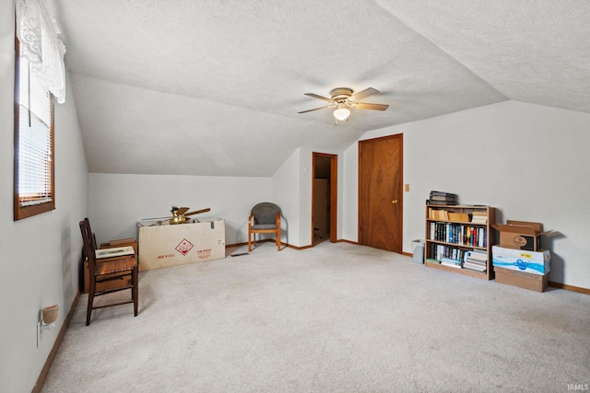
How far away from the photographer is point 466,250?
152 inches

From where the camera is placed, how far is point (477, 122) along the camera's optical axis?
387 cm

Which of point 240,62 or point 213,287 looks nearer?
point 240,62

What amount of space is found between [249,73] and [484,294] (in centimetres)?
335

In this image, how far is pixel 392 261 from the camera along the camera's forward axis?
4328mm

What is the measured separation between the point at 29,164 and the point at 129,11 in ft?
3.55

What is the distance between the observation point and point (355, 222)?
5605 mm

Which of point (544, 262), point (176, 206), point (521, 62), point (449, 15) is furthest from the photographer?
point (176, 206)

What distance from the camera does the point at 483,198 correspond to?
3865mm

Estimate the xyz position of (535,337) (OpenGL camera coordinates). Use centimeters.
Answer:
(186, -109, -217)

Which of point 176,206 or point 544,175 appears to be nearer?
point 544,175

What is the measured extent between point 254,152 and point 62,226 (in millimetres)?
2978

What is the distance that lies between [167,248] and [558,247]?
4975 millimetres

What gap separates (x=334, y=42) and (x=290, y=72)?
0.62m

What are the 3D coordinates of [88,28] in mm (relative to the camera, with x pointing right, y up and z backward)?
(-1413, 1157, -1923)

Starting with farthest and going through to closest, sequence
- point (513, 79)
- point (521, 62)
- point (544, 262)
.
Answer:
1. point (544, 262)
2. point (513, 79)
3. point (521, 62)

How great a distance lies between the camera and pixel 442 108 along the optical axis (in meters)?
3.84

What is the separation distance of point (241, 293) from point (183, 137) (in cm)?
232

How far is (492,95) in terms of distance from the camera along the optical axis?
3.33 m

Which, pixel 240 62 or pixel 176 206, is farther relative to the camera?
pixel 176 206

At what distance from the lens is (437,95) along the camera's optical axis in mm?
3287

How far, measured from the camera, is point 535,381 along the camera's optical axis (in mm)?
1686

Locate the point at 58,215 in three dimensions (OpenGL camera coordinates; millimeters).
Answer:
(-1858, -152, -2203)
